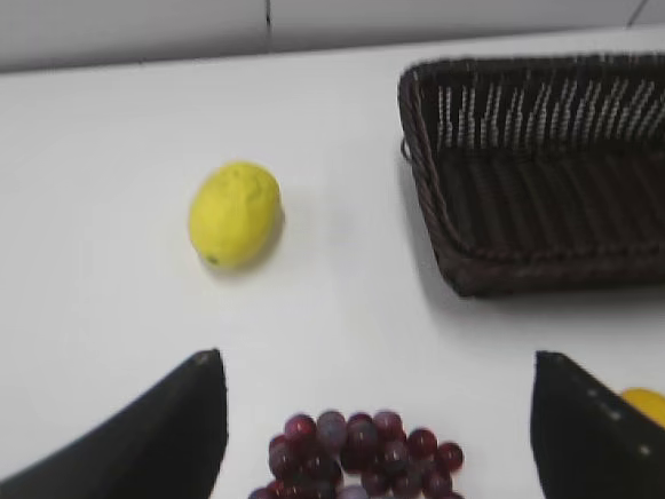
Input: Along the direction of approach, how far does the grapes at pixel x=366, y=477 lie ahead of the tips?
Options: 18.3 inches | 34.7 inches | 5.1 inches | 9.7 inches
Output: 5.1 inches
Input: Point the gripper at the grapes at pixel x=366, y=477: going by the camera picture, up or down?
Options: down | up
Output: down
